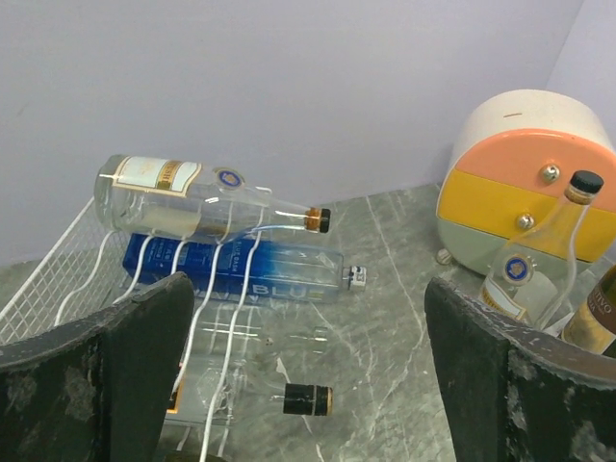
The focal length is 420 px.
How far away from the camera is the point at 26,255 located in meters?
0.601

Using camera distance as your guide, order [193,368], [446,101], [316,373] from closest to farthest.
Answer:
[193,368]
[316,373]
[446,101]

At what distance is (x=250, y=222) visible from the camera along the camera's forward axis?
51.6cm

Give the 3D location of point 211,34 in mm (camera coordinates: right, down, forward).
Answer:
(-120, -246, 523)

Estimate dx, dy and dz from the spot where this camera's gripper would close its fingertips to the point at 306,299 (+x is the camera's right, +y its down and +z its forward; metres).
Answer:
(-0.002, 0.078, 0.436)

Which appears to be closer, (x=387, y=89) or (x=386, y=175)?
(x=387, y=89)

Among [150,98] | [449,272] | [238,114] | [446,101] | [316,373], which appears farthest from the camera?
[446,101]

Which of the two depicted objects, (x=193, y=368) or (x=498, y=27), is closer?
(x=193, y=368)

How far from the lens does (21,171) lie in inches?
21.10

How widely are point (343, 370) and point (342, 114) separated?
39.1 cm

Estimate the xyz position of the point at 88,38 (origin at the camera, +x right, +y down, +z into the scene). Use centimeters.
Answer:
(-24.9, -21.8, 47.8)

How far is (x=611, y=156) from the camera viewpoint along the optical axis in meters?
0.467

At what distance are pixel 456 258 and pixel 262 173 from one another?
33.2 centimetres

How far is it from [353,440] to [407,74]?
540 millimetres

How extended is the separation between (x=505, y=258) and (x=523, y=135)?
0.499ft

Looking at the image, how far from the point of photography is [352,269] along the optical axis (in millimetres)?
553

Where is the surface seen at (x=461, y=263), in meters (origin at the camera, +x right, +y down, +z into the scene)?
(0.236, 0.050, 0.627)

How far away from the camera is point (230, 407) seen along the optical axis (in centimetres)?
45.5

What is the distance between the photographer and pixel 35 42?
463 millimetres

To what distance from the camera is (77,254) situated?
594mm

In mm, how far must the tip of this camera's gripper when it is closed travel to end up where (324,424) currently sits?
359

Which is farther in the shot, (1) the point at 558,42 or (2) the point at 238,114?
(1) the point at 558,42

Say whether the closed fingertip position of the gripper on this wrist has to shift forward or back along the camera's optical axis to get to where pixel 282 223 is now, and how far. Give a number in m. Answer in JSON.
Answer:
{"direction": "forward", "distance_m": 0.352}

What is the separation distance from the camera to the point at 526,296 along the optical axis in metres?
0.463

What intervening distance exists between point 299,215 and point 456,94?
0.432m

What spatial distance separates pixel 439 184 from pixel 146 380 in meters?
0.808

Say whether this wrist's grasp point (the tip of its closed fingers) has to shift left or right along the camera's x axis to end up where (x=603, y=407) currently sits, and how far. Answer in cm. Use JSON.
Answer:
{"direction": "right", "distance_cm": 3.9}
